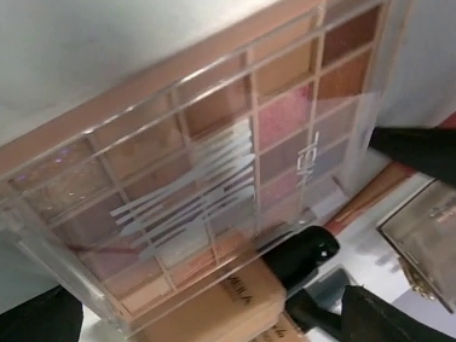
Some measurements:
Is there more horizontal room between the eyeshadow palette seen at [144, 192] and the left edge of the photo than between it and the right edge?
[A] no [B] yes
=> [A]
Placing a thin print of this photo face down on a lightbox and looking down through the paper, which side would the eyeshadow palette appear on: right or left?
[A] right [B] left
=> [A]
